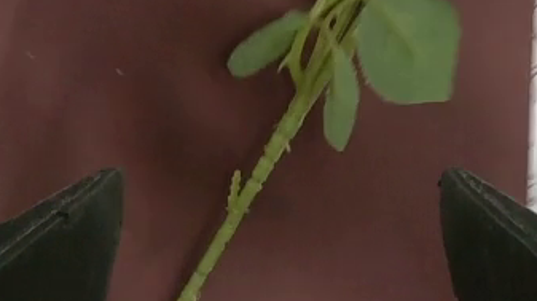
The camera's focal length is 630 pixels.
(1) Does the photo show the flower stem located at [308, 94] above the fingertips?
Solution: yes
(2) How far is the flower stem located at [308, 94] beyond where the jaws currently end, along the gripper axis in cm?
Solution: 5.9 cm
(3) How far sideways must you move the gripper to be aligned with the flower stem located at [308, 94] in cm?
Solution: right: 0.9 cm
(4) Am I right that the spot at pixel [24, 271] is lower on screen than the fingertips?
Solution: yes
